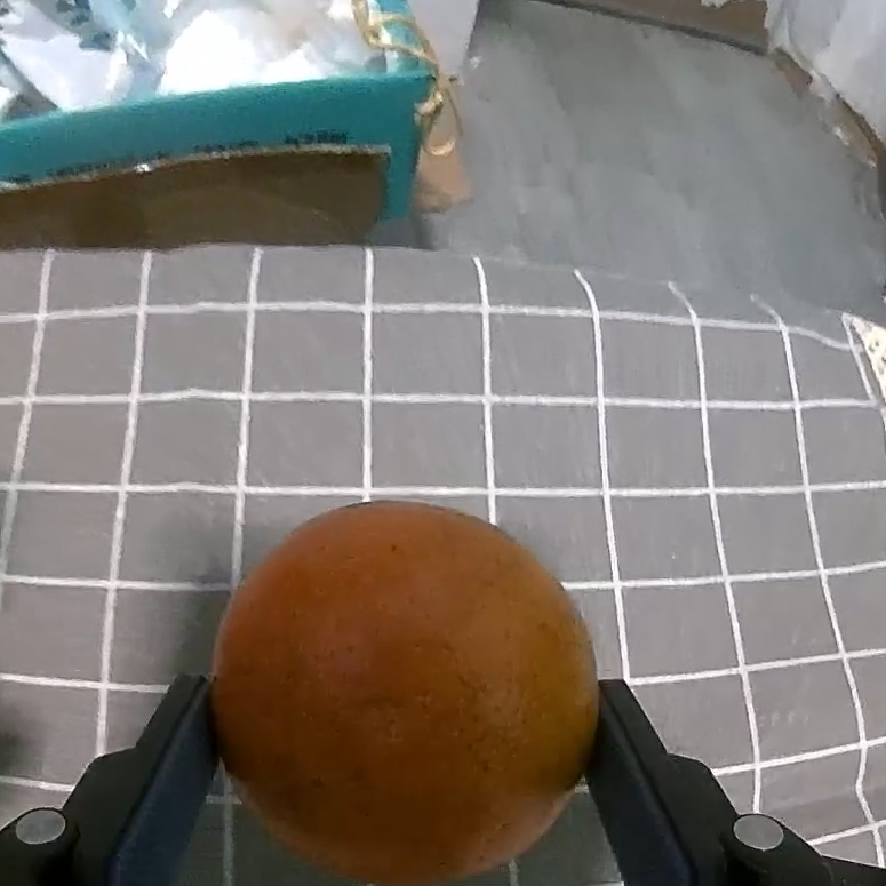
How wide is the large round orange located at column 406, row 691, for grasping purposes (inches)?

I'd estimate 2.3 inches.

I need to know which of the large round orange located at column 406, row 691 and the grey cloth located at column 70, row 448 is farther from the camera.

My answer is the grey cloth.

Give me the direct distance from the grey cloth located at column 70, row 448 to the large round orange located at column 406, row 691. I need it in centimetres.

Best guess: 17.8 centimetres.

